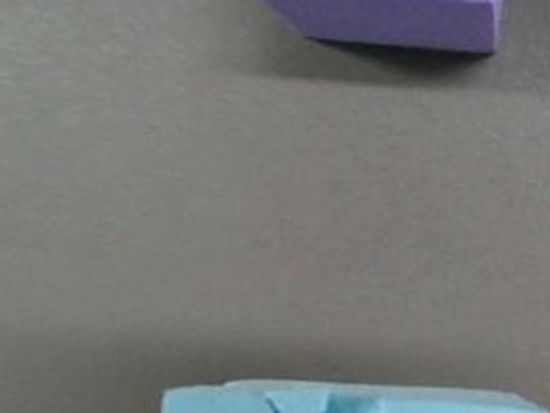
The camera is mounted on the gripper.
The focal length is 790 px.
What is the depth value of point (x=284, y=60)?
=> 0.257 metres
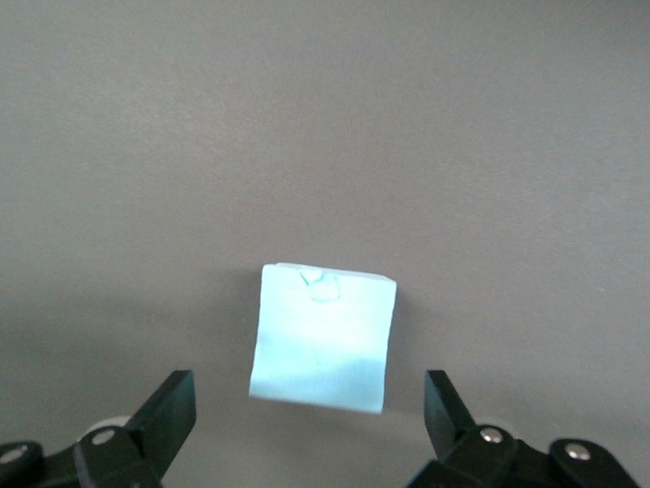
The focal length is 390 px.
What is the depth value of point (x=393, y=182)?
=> 0.231 metres
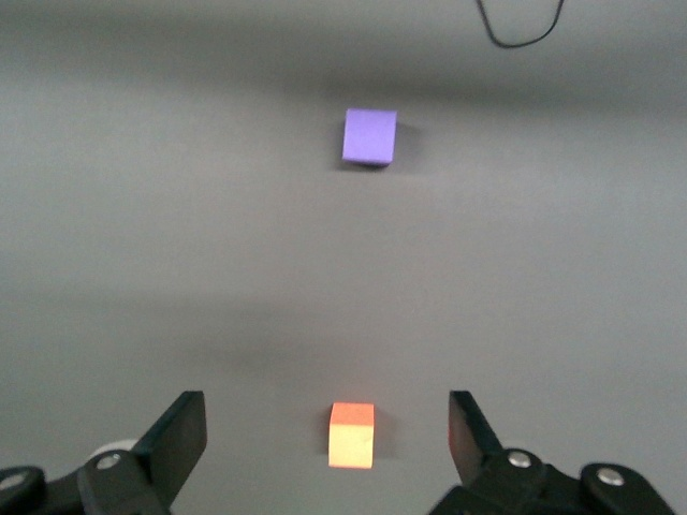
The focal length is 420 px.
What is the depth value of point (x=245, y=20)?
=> 0.550 metres
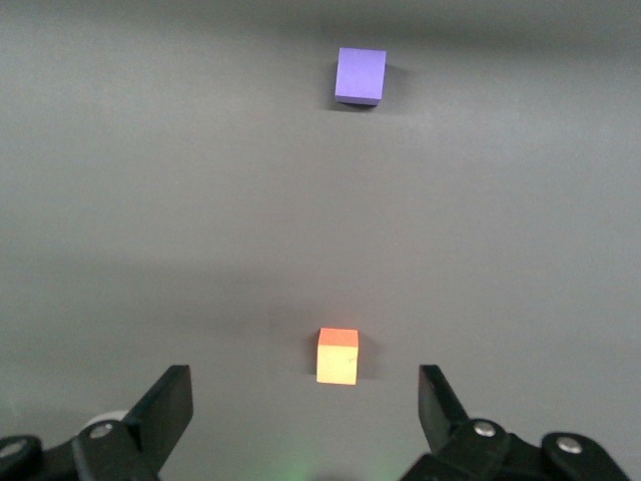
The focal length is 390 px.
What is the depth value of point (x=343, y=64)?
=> 0.501 metres
